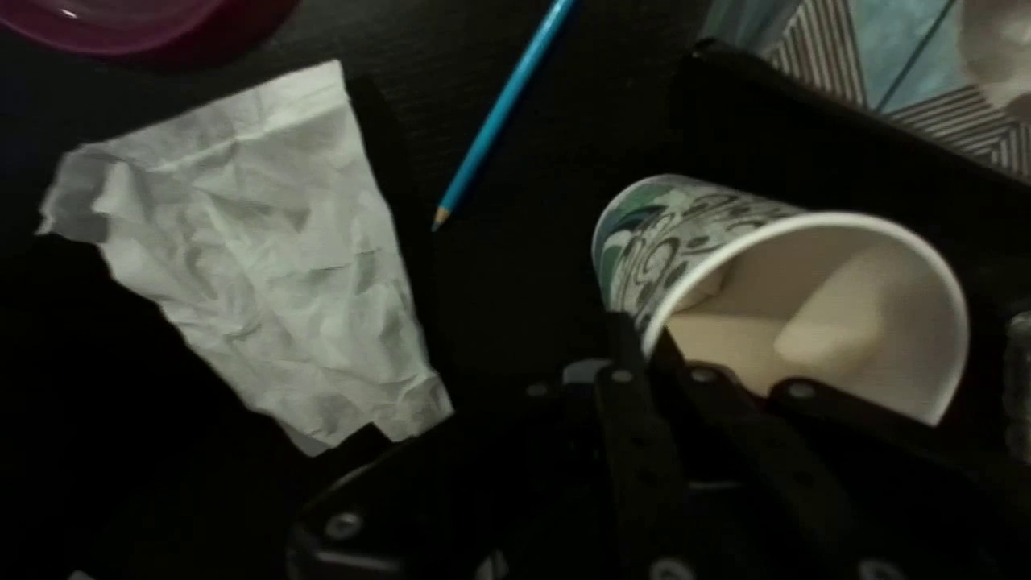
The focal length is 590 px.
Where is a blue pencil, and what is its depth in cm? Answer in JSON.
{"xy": [474, 155], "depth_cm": 27.5}
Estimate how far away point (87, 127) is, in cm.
29.8
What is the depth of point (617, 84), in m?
0.260
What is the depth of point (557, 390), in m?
0.123
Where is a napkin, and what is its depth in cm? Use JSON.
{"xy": [230, 210], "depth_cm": 29.1}
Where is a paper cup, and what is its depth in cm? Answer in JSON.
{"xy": [706, 250], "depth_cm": 14.8}
